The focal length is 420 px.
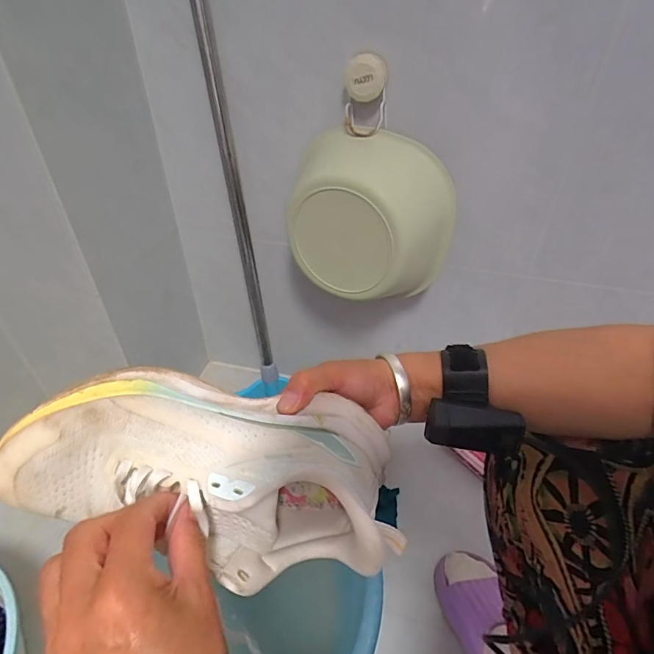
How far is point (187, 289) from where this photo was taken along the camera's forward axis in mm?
898

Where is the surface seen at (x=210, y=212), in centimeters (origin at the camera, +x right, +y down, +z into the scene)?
(-22.5, -22.1, 81.2)

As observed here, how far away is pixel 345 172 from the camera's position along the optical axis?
57.8 cm

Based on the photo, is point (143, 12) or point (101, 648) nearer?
point (101, 648)

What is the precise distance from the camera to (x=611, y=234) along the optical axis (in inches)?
25.97

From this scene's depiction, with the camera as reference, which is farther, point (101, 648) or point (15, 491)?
point (15, 491)

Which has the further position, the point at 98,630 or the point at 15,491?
the point at 15,491

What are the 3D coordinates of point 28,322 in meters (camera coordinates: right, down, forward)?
(-0.529, -0.008, 0.744)

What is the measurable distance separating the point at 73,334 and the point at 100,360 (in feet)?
0.22

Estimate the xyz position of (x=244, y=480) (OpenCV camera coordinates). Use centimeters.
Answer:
(-4.7, 8.7, 23.9)

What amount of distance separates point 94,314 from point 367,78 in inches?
21.96

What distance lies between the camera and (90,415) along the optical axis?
0.26 metres

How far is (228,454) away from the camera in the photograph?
0.836 feet

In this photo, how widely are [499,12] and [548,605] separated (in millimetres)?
545

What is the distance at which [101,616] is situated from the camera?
7.08 inches

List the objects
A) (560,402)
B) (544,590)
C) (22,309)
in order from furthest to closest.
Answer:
(22,309)
(544,590)
(560,402)

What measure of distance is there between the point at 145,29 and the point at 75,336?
507 mm

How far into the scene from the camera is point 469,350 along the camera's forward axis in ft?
1.16

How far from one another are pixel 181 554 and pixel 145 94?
71.9 cm

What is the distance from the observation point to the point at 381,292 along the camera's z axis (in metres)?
0.63

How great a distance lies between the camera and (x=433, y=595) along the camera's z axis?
664mm

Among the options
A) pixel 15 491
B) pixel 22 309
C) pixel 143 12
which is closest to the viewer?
pixel 15 491

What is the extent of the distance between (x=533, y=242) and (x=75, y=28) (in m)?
0.74
